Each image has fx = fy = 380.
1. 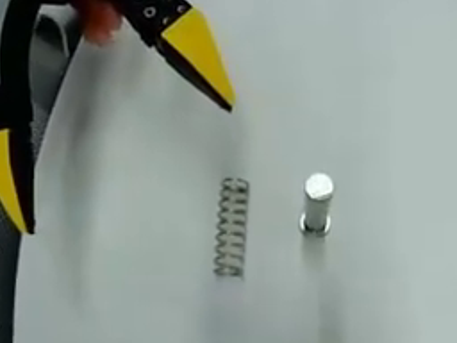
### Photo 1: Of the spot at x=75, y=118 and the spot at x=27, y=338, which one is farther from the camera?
the spot at x=75, y=118

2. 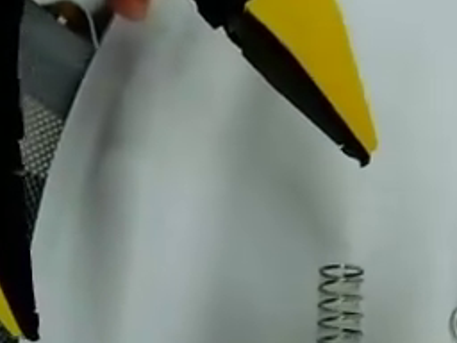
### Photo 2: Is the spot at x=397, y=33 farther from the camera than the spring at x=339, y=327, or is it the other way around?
the spot at x=397, y=33

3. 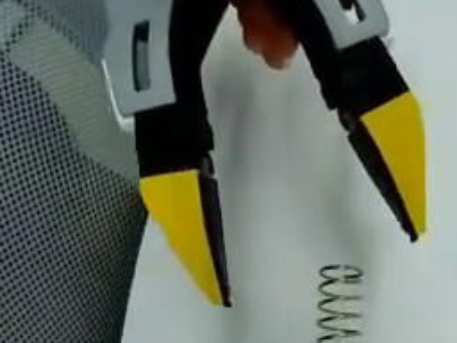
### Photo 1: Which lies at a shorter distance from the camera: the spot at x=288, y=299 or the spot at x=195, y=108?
the spot at x=288, y=299

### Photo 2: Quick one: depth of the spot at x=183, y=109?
approximately 0.178 m

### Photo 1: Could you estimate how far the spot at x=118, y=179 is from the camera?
approximately 0.236 m

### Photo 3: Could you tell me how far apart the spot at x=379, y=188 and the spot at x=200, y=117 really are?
approximately 0.066 m

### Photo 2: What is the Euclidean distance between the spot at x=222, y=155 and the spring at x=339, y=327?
approximately 0.084 m

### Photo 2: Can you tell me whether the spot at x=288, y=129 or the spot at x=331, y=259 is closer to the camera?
the spot at x=331, y=259

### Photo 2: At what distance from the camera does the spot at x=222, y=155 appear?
approximately 0.162 m

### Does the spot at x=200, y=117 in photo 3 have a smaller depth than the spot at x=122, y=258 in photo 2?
yep

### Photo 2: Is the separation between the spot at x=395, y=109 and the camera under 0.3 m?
yep

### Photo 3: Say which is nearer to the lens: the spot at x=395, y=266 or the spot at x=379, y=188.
the spot at x=379, y=188

